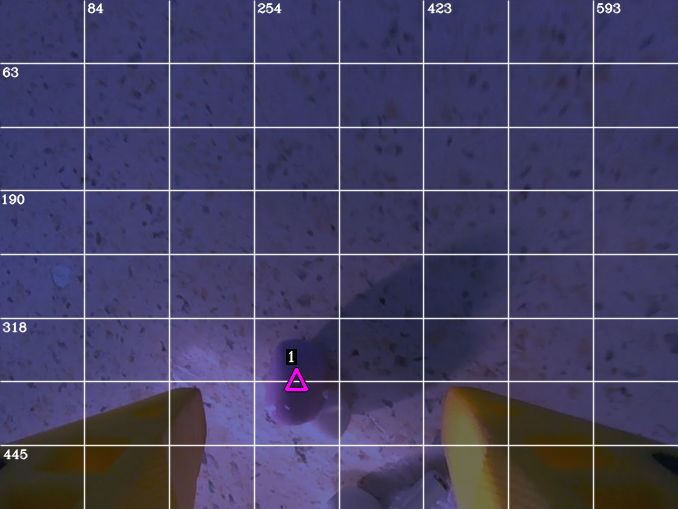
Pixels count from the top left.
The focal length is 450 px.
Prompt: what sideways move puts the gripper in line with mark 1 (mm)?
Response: 6 to the left

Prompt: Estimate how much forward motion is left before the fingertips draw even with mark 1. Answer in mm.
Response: 12

